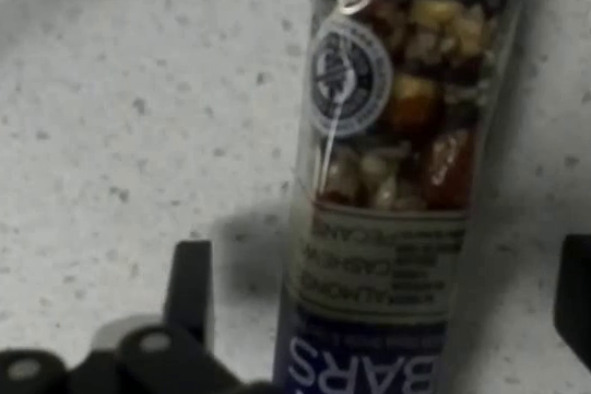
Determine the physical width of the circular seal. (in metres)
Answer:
Around 0.014 metres across.
